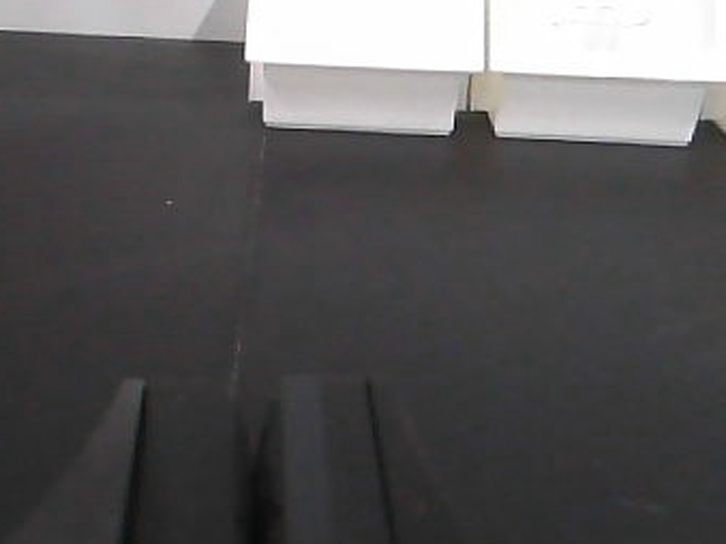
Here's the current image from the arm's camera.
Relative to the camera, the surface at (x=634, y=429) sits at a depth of 44.0 centimetres.
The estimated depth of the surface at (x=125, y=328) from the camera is 47.2 centimetres.
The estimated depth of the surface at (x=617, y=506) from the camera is 39.8 centimetres.
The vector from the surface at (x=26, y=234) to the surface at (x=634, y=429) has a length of 31.1 centimetres.
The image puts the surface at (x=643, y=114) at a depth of 71.1 centimetres.
